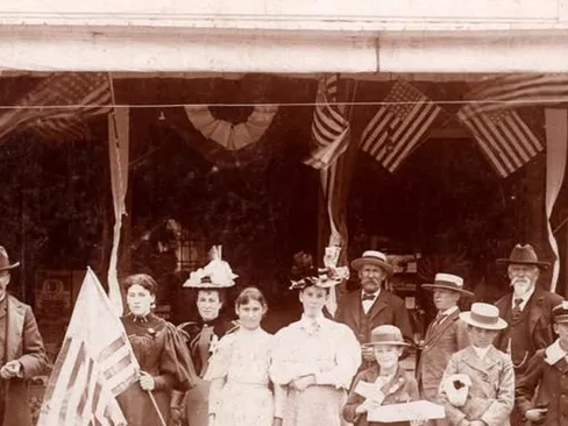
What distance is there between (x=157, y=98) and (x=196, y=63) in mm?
2238

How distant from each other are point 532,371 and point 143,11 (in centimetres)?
491

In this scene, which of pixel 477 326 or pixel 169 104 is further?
pixel 169 104

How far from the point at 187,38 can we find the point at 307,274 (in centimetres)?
291

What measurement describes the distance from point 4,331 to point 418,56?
11.7 feet

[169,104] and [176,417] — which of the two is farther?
[169,104]

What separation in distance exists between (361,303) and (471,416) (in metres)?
2.43

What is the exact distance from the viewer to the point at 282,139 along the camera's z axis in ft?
39.9

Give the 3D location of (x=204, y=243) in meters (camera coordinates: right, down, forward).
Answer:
(-0.73, 0.28, 12.34)

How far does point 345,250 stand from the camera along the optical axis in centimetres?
1144

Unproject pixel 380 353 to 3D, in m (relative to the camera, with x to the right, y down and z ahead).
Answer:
(0.59, 0.86, 8.32)

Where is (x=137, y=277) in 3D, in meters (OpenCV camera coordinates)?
(-0.98, 0.43, 9.03)

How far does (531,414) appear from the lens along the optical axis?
8.38 meters

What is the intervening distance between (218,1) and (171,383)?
405 centimetres

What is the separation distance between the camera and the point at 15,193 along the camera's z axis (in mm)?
12024

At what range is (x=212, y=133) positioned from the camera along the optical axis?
11521mm

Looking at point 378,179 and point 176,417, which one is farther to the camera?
point 378,179

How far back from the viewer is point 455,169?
12394mm

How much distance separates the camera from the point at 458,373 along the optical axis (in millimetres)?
8352

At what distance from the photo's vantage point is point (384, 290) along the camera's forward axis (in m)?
10.6

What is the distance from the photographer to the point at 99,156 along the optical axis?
1201 cm
